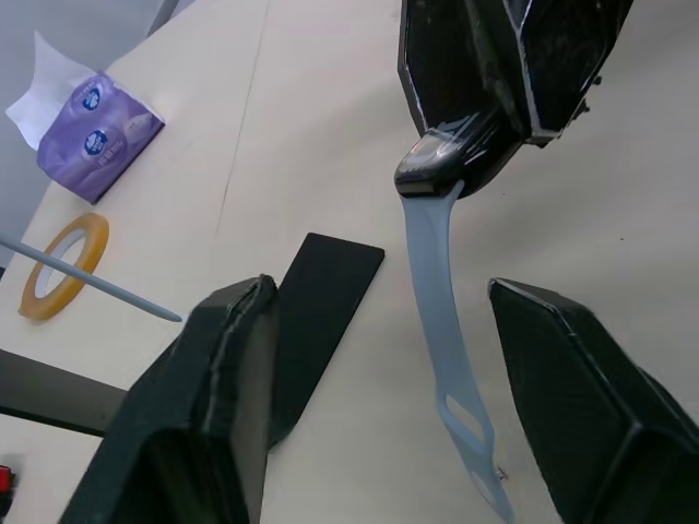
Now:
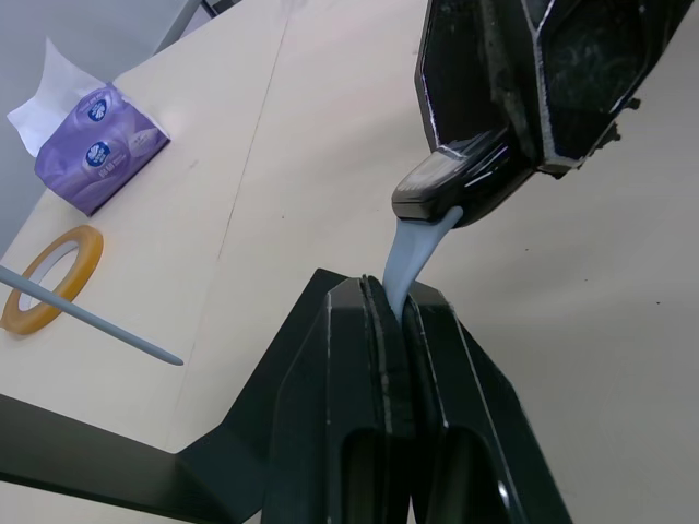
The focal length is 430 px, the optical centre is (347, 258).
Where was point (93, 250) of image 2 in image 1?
[100, 235]
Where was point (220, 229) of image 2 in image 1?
[217, 205]
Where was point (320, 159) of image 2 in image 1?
[307, 130]
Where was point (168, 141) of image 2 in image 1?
[163, 125]
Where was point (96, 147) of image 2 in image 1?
[93, 136]
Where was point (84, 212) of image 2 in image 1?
[88, 200]
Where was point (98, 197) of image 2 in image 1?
[101, 184]
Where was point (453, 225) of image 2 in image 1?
moved
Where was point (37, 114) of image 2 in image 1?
[34, 107]
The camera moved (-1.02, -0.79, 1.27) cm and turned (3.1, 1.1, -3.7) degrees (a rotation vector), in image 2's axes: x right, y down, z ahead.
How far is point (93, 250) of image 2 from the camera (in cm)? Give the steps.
Match in image 1: (100, 235)
Lens distortion: small
With the camera's turn undone = (100, 235) rotated by (-3.1, -1.1, 3.7) degrees = (91, 242)
Disparity in y = 242 − 250 = -8 px, too small to triangulate
Depth by eye ≈ 39.0 cm
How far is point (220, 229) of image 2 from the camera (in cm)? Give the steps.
Match in image 1: (217, 205)
Lens distortion: small
With the camera's turn undone = (217, 205) rotated by (-3.1, -1.1, 3.7) degrees = (212, 220)
Disparity in y = 220 − 229 = -9 px, too small to triangulate
Depth by eye ≈ 30.8 cm
